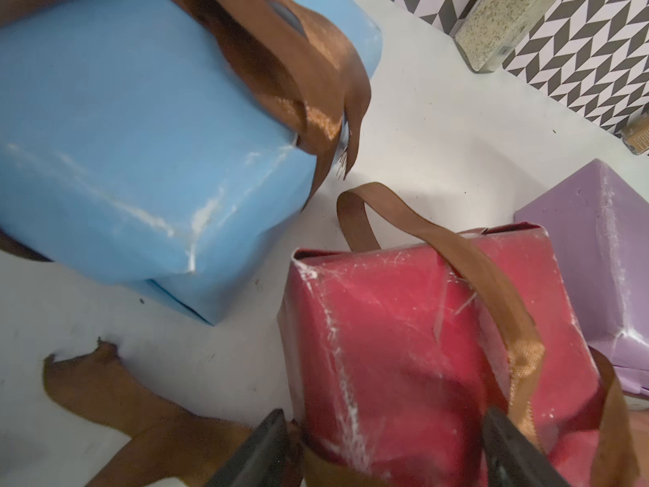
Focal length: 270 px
From the camera, how far is pixel [472, 170]? No need to be exact.
Answer:
It's about 25 cm away.
What depth does the camera see pixel [509, 76] at? No need to be exact.
Answer:
Its depth is about 35 cm.
From this vantage point, how far off is pixel [382, 343]? No need to be exact.
Answer:
It's roughly 8 cm from the lens.
What depth does the camera see pixel [573, 250] at? No need to be exact.
Answer:
It's about 18 cm away.
